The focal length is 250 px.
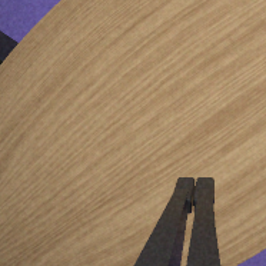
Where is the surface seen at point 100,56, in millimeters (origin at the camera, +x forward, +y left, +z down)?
(408, 59, -125)

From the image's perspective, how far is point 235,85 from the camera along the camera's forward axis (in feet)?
0.900

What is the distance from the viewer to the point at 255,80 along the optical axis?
0.859 feet

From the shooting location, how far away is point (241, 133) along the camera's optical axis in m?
0.259

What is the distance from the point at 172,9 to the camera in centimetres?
35.5

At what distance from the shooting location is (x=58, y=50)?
0.484 metres

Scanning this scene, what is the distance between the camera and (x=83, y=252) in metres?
0.343

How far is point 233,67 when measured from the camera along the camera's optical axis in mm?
280

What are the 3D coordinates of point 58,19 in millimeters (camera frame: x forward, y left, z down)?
(526, 190, -250)

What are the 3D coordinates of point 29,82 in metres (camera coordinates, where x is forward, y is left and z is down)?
(0.513, 0.233, -0.102)

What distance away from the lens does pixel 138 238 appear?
0.986ft

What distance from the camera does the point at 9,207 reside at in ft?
1.524
